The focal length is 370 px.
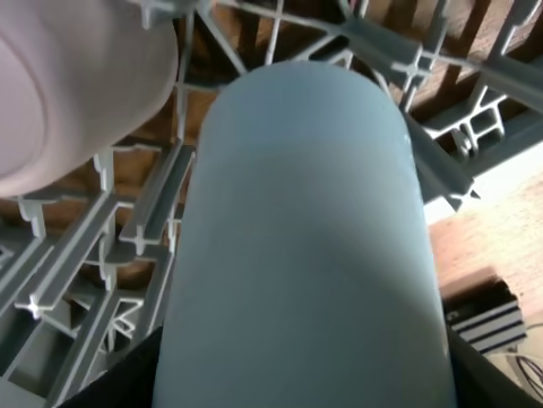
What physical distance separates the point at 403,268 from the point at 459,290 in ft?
0.835

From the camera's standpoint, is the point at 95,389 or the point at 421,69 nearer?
the point at 95,389

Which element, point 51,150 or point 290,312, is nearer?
point 290,312

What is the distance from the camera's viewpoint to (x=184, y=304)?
0.253ft

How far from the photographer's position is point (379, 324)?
0.067m

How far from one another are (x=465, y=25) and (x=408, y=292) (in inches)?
6.67

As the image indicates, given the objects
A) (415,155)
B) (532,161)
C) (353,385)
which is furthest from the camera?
(532,161)

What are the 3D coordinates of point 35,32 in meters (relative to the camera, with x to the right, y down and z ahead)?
(-0.053, -0.038, 0.087)

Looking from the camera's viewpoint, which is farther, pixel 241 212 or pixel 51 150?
pixel 51 150

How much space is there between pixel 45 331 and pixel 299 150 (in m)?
0.264

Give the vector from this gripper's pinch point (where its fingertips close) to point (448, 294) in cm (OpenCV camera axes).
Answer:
(13.7, 3.9, 19.4)

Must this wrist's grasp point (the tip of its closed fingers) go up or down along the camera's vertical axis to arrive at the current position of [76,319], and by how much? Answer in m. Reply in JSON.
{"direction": "down", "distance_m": 0.046}

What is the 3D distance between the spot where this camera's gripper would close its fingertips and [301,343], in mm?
33

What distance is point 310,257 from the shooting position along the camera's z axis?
70 mm

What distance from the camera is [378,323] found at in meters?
0.067

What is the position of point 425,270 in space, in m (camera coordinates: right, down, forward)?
(0.035, 0.015, 0.079)

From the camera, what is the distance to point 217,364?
0.216 feet

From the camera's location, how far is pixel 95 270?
254 millimetres

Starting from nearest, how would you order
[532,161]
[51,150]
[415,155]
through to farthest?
[51,150] < [415,155] < [532,161]

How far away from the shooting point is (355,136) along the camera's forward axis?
3.29 inches

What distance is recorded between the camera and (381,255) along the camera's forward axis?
0.238 feet

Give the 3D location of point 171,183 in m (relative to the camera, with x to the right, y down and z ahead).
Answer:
(-0.044, -0.009, 0.169)

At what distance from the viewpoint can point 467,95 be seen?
196mm

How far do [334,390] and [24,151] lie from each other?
0.092 metres

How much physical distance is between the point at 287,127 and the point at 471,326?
28.2 centimetres

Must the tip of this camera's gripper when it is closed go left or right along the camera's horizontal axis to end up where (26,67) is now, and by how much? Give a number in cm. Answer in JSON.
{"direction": "left", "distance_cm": 6.2}
